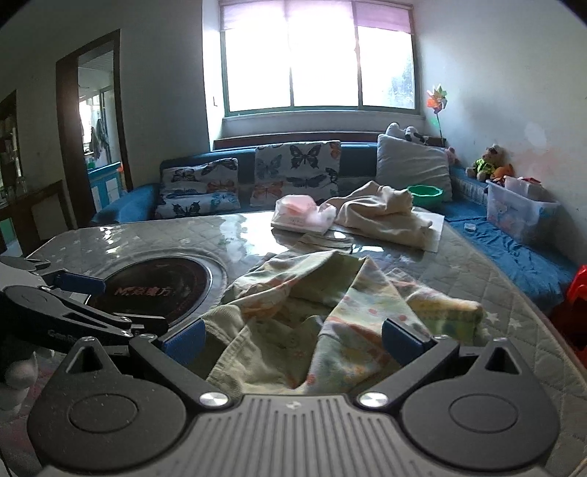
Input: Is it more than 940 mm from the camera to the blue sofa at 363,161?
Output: Yes
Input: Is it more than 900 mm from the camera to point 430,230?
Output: No
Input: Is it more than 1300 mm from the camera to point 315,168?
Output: Yes
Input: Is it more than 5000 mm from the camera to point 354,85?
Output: No
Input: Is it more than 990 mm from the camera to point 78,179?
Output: Yes
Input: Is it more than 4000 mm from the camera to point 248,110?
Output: No
